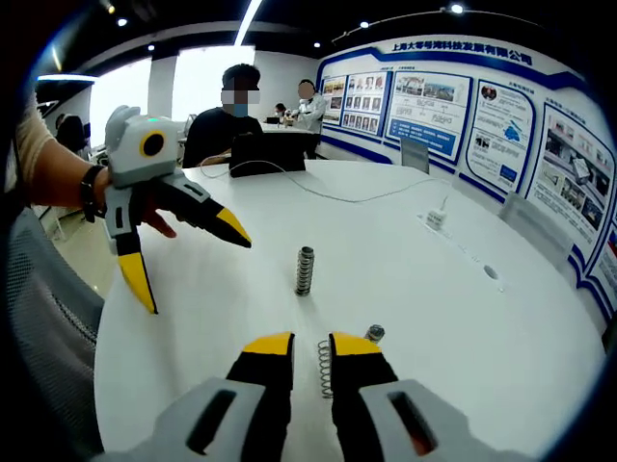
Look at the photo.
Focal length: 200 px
Which one's further back, the spot at (x=255, y=265) or the spot at (x=392, y=322)? Answer in a sentence.
Answer:
As for the spot at (x=255, y=265) and the spot at (x=392, y=322), the farther away is the spot at (x=255, y=265).
Need to know the nearer one: the spot at (x=165, y=342) or the spot at (x=395, y=133). Answer in a sentence.
Answer:
Looking at the spot at (x=165, y=342) and the spot at (x=395, y=133), the camera sits closer to the spot at (x=165, y=342).
How far does the camera sit from the spot at (x=276, y=76), in centimetres? No need to be exact. Answer in a sentence.
Answer:
The distance from the camera to the spot at (x=276, y=76) comes out to 338 centimeters.
If I drew a straight line from the spot at (x=395, y=133) to the spot at (x=276, y=76), how long would it be, in centimetres? No need to be exact. Answer in a sentence.
Answer:
A straight line from the spot at (x=395, y=133) to the spot at (x=276, y=76) would be 308 centimeters long.
i need the depth for the spot at (x=309, y=293)
Measure in centimetres. No need to be exact. Answer in a sentence.
Answer:
The spot at (x=309, y=293) lies at roughly 21 centimeters from the camera.
Please verify whether the lens is less than 60 centimeters from the spot at (x=463, y=273). Answer yes or no.
Answer:
yes
How far is the spot at (x=392, y=322) from the spot at (x=255, y=265), in centimetres? No need to be exact. Answer in a sentence.
Answer:
Between the spot at (x=392, y=322) and the spot at (x=255, y=265), the distance is 17 centimeters.
